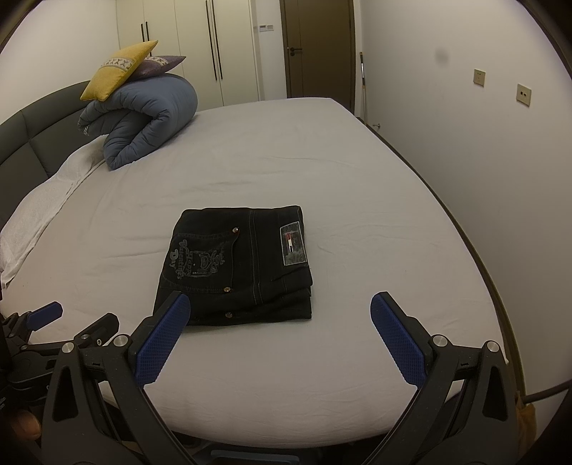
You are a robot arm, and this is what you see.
Input: In three-dimensional space, how far apart are point (397,341) and point (162,105)? [inches] Roughly is fine. Reply in plain English.
Output: Going straight from point (397,341) to point (162,105) covers 40 in.
Input: Could you check if point (396,372) is closer to the camera than 14 in? (yes/no)
Output: yes
Input: Find out if point (152,69) is farther than 10 in from the camera
(yes/no)
Output: yes
Input: Which one is deeper in the image, point (397,341) or point (159,117)? Reply in plain English.
Output: Between point (159,117) and point (397,341), the one lying at greater depth is point (159,117).
Input: ok so point (437,331) and point (162,105), which one is further away from the camera in this shot
Reply in plain English.
Output: Comparing point (162,105) and point (437,331), the more distant object is point (162,105).
